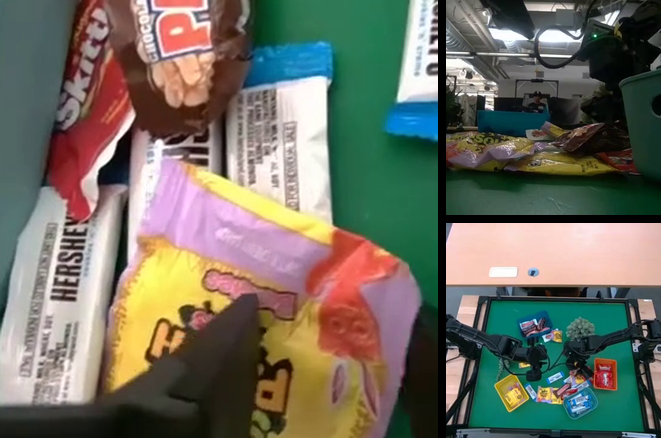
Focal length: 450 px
What advance is still needed to bring the fingertips level with the brown bar at 176,49?
0.022 metres
How much do the fingers need to go left or right to get in line with the brown bar at 176,49?
Left 0.035 metres
Give me the side offset to the yellow-and-purple candy pack at 308,341, measured from the fingertips.
Left 0.003 metres
Work out whether, in its camera frame, the gripper shifts up or down to point straight at the brown bar at 176,49.
Up
